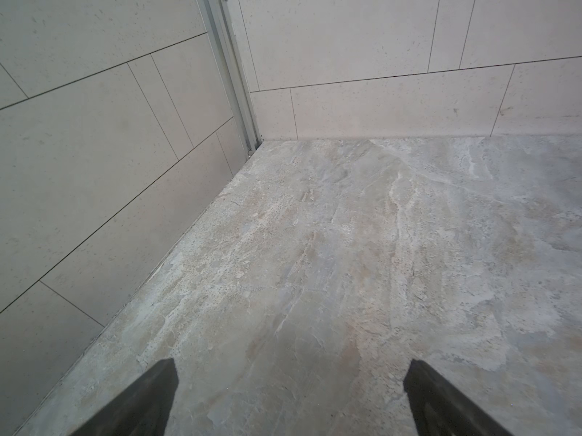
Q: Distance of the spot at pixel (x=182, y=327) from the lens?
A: 22 cm
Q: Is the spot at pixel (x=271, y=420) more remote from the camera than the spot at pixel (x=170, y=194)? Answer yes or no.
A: no
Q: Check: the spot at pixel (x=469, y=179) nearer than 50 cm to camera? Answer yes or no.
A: yes
